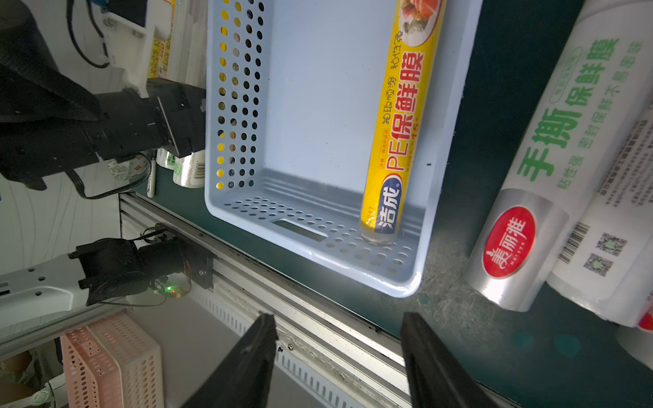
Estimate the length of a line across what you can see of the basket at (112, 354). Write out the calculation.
Physical span ~ 22.8 cm
Edges: (64, 365), (160, 358)
Span in pixels = sqrt((160 - 64)**2 + (365 - 358)**2) = 96 px
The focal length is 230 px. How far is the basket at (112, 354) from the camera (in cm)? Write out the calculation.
Distance from the camera = focal length * physical span / span in pixels = 230 * 22.8 / 96 = 54.6 cm
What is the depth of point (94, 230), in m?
0.577
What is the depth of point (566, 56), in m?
0.149
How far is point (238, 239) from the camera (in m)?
0.381
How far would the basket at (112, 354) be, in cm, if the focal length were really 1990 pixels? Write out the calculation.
Distance from the camera = focal length * physical span / span in pixels = 1990 * 22.8 / 96 = 472.6 cm
